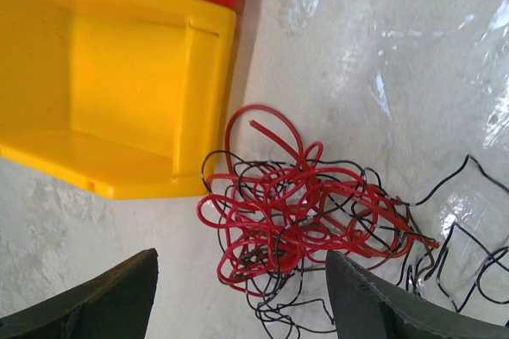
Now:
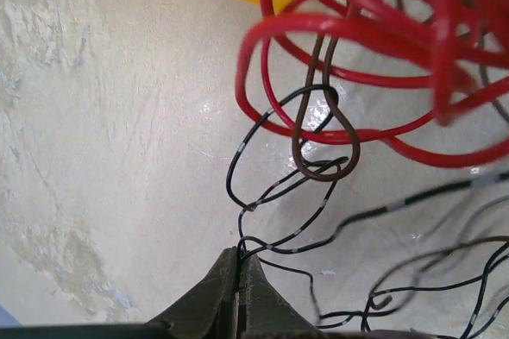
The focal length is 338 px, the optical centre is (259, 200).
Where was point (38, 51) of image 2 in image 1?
[77, 212]
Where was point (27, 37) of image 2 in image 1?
[70, 205]
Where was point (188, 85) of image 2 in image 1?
[168, 223]
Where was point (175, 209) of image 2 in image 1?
[171, 298]
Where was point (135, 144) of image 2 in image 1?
hidden
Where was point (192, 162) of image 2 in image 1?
[177, 267]
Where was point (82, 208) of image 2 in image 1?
hidden
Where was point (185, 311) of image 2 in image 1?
on the gripper
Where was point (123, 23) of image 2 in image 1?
hidden
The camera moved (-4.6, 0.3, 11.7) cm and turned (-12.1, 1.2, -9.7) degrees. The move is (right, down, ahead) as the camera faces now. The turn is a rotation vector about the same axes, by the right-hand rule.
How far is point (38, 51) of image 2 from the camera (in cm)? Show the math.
In image 1: (77, 212)
Lens distortion: small
Corrected for the turn = (77, 212) rotated by (12.1, -1.2, 9.7) degrees = (70, 107)
Parallax in y = 107 - 51 = 56 px
Pixels from centre = 107 - 200 = -93 px
Depth = (focal length * move down - pixels from centre * move ahead) / parallax = (338 * 0.3 - (-93) * 11.7) / 56 = (101.4 - (-1088.1)) / 56 = 1189.5 / 56 = 21.2 cm
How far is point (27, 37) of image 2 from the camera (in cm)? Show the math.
In image 1: (70, 205)
Lens distortion: small
Corrected for the turn = (70, 205) rotated by (12.1, -1.2, 9.7) degrees = (63, 98)
Parallax in y = 98 - 37 = 61 px
Pixels from centre = 98 - 200 = -102 px
Depth = (focal length * move down - pixels from centre * move ahead) / parallax = (338 * 0.3 - (-102) * 11.7) / 61 = (101.4 - (-1193.4)) / 61 = 1294.8 / 61 = 21.2 cm
